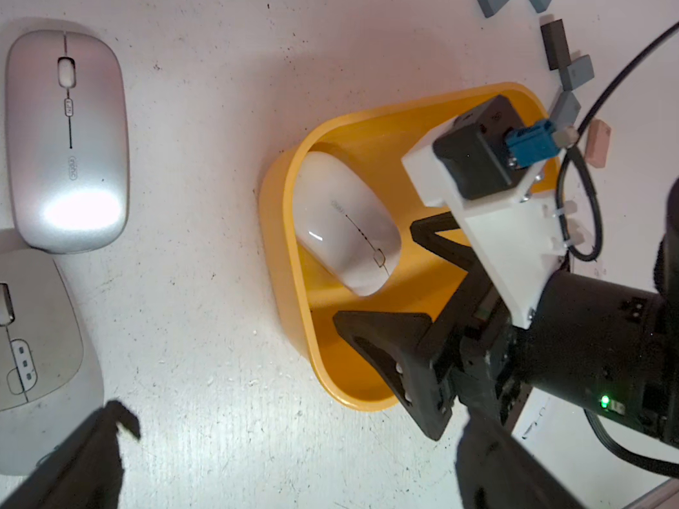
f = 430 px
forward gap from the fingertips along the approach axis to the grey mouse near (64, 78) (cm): 16.2
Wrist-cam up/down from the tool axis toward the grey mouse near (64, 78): up
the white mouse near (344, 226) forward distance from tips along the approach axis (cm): 18.5
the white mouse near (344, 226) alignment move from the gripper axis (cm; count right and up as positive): [3.7, -6.1]
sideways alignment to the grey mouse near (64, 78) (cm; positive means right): -11.6
